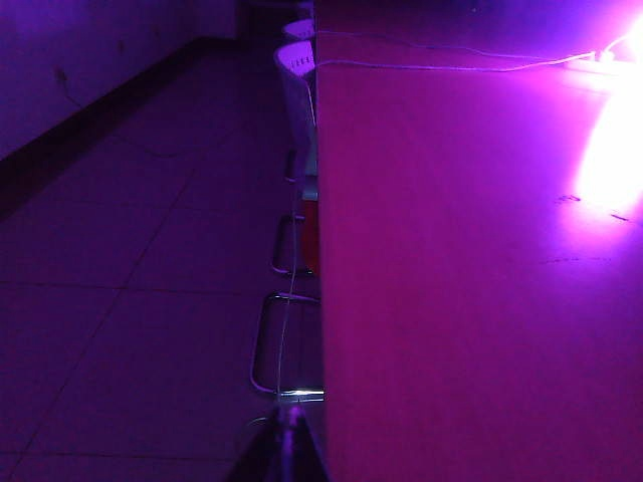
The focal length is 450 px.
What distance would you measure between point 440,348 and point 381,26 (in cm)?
217.1

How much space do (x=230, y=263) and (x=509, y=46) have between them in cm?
143.0

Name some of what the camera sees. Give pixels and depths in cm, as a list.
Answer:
- floor [132, 252]: 189.7 cm

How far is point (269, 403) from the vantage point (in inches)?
51.27

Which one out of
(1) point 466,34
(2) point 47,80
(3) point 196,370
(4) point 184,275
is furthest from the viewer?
(2) point 47,80

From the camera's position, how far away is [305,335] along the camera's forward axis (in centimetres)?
154.1

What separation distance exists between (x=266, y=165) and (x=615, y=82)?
6.214 ft

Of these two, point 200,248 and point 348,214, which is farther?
point 200,248

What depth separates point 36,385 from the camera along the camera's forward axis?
4.263 feet

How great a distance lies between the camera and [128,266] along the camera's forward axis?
1.812m

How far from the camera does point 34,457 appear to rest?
111.7 cm

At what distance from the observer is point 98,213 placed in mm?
2152

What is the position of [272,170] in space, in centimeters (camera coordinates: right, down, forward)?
(-34.5, -43.4, 274.1)

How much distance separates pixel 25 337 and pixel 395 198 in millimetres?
1426

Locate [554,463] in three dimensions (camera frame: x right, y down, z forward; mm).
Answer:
(122, 120, 249)

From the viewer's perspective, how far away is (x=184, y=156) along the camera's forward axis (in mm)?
2831

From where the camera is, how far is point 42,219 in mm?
2070

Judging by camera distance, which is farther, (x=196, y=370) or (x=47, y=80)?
(x=47, y=80)
